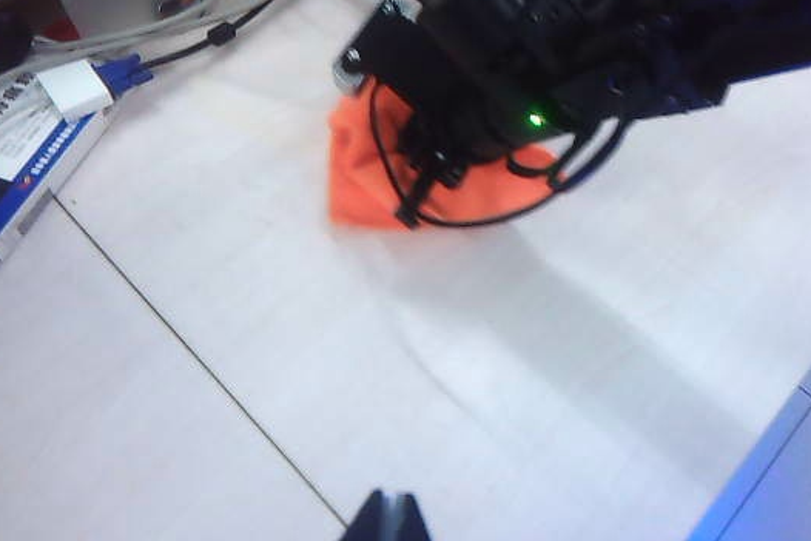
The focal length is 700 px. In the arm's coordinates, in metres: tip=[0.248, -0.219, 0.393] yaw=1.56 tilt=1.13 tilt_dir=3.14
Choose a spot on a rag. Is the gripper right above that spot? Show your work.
Rag: pixel (360, 168)
Going straight down, the gripper lands: below the picture
Gap right in the picture ≈ -0.071 m
Gap up in the picture ≈ 0.301 m
Picture right, in the arm's axes = (cos(yaw), sin(yaw)) = (cos(1.56), sin(1.56)) = (0.011, 1.000)
Picture up, in the arm's axes = (-sin(yaw), cos(yaw)) = (-1.000, 0.011)
Move = gap right * picture right + gap up * picture up = -0.071 * (0.011, 1.000) + 0.301 * (-1.000, 0.011) = (-0.302, -0.068) m
Target = tip + move = (0.248, -0.219) + (-0.302, -0.068) = (-0.054, -0.287) m
Length of the move = sqrt((-0.302)^2 + (-0.068)^2) = 0.310 m
Lined up (within 0.02 m)? 0.310 >= 0.02, so no
